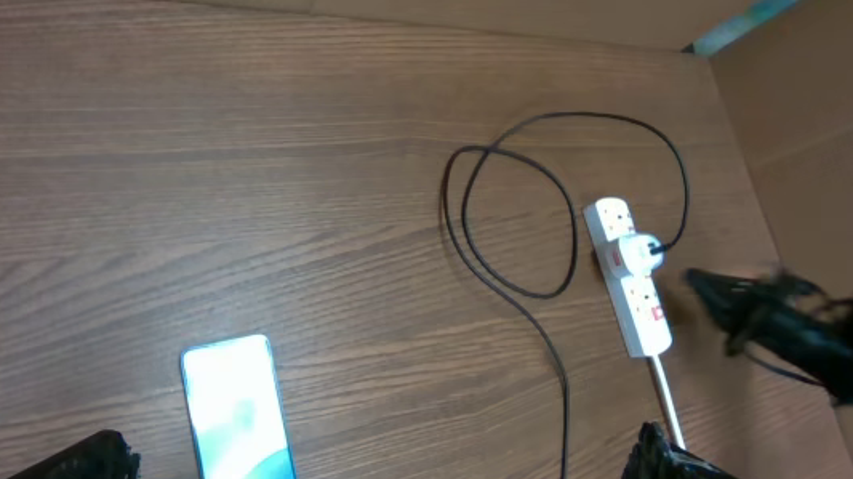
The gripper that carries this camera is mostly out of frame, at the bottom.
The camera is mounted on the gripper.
Tell me the sideways distance I'd have to cover to line up with the phone. Use mm. -> 131 to the left
Question for the scene: gripper goes 100 millimetres ahead in its facing direction — is the phone still beyond it? Write 1 for yes and 0 for no. -> 1
